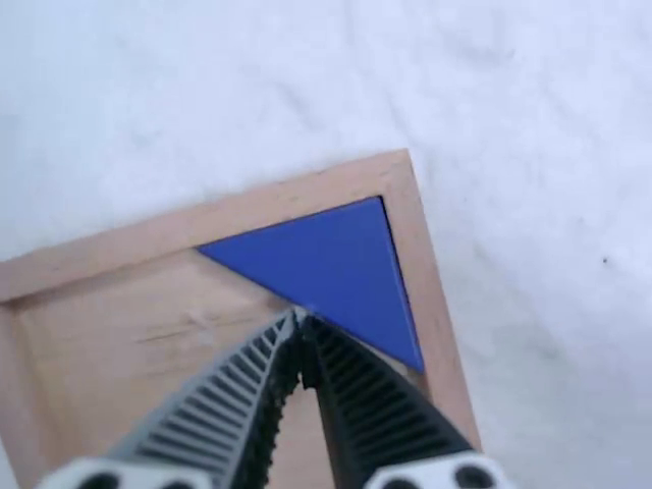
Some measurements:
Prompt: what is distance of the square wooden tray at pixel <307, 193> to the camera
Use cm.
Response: It's 12.3 cm away.

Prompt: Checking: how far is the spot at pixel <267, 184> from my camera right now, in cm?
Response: About 12.4 cm.

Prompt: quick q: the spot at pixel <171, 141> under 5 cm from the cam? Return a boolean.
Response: false

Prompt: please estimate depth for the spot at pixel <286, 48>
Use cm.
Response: Approximately 12.1 cm.

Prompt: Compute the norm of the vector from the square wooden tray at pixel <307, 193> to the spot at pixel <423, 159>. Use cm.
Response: Roughly 3.3 cm in a straight line.

